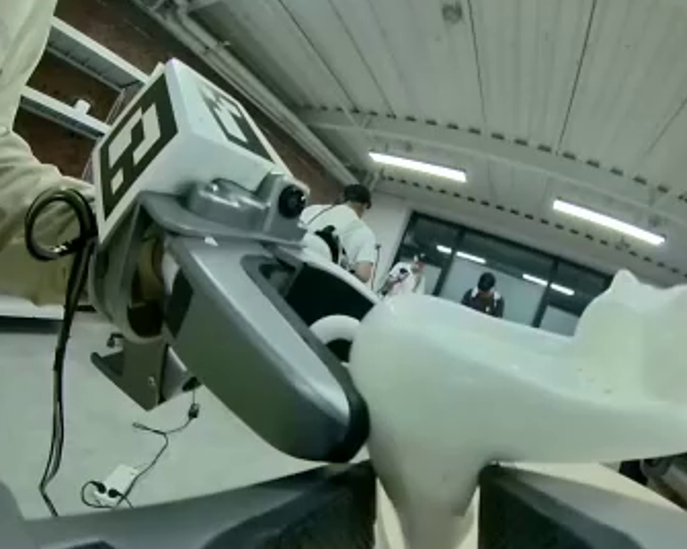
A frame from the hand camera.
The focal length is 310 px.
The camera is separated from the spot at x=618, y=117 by 1.63 m.
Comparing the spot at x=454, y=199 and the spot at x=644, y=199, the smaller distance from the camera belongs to the spot at x=644, y=199.
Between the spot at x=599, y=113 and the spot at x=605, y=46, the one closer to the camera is the spot at x=605, y=46.
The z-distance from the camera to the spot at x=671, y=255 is 2.62 m.
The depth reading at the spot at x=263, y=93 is 3.15 m.
